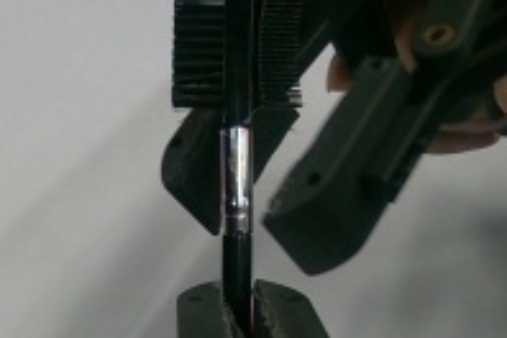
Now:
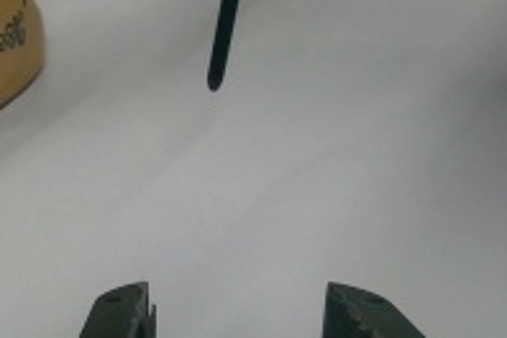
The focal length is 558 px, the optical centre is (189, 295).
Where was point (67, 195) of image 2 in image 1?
out of view
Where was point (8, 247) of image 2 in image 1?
out of view
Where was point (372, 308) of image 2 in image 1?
on the gripper
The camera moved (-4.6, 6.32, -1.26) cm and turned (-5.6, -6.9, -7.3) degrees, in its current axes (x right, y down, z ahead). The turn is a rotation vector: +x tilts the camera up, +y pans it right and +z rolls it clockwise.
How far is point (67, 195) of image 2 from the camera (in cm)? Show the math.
Match in image 1: out of view, so can't triangulate
Estimated depth ≈ 23.8 cm
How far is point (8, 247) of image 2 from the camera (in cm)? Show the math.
Match in image 1: out of view, so can't triangulate
Estimated depth ≈ 22.3 cm
